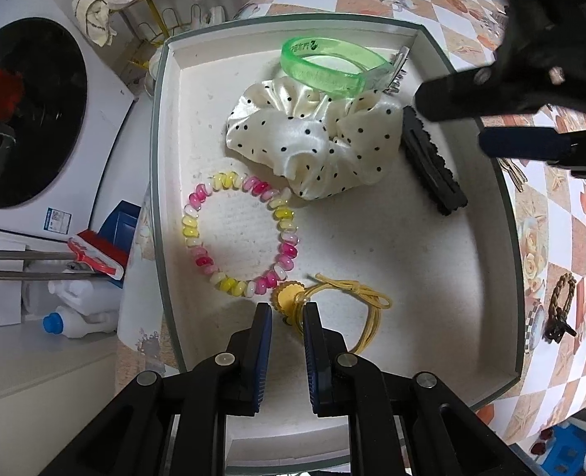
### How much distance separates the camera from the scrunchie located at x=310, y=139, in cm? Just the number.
11.1

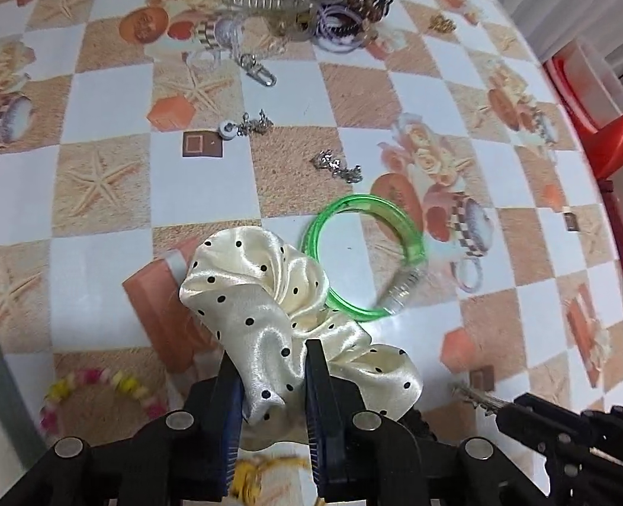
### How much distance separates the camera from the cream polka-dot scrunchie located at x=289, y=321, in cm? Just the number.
11.3

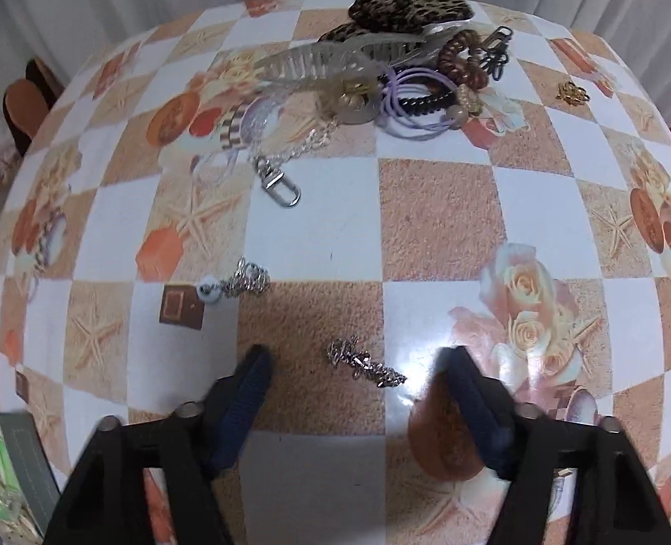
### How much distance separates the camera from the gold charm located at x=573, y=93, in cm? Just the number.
16.3

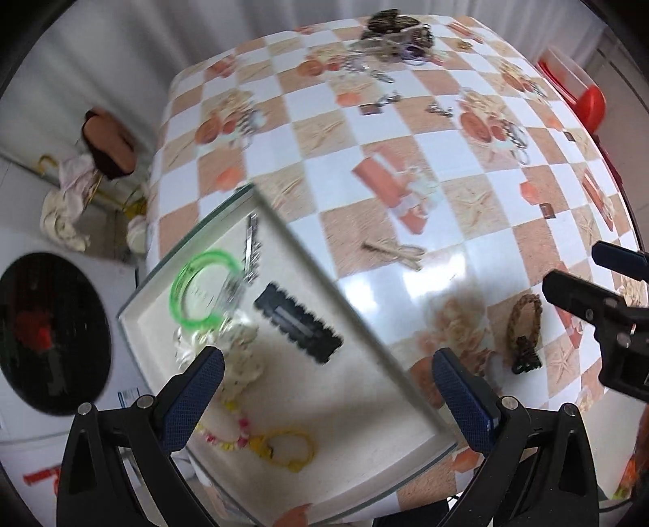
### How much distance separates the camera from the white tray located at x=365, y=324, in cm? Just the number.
19.4

